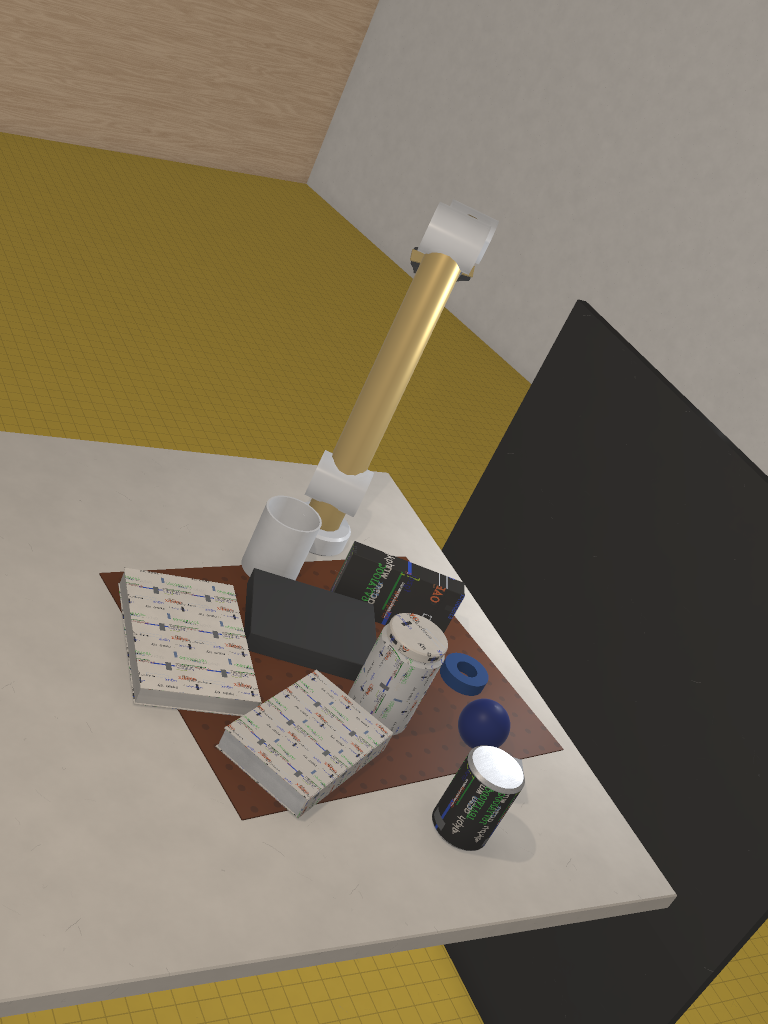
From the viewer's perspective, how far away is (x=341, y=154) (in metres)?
5.52

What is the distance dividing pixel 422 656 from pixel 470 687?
23.0 centimetres

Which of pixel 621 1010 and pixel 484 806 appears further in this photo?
pixel 621 1010

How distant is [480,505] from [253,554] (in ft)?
2.21

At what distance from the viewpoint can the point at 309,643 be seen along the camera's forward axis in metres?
1.58

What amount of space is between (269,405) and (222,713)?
2350 millimetres

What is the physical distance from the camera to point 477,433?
4.19 meters

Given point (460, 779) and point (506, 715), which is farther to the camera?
point (506, 715)

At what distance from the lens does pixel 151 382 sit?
3538 millimetres

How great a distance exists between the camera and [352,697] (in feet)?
5.04

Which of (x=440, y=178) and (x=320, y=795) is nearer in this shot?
(x=320, y=795)

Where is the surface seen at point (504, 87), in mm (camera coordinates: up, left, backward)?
(1694, -481, -4801)

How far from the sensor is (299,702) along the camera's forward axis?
147.6 centimetres

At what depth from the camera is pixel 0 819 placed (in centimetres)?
120.0

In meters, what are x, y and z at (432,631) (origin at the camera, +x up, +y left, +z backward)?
(-0.150, -0.061, -1.513)

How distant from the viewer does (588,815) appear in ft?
5.19

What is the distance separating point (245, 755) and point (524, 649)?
2.770ft

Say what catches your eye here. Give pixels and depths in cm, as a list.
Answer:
- jar (400,670): 147.7 cm
- box (308,625): 161.4 cm
